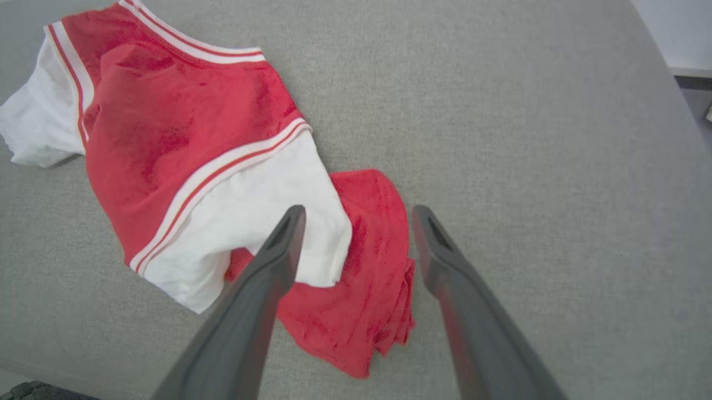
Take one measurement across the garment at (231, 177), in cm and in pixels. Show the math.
Actual size ≈ 15.5 cm
Edge pixels: (141, 277), (296, 107)
Apparent size = √((296 - 141)² + (277 - 107)²) = 230 px
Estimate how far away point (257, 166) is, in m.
0.185
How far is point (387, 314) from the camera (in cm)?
16.2
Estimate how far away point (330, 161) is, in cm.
21.7
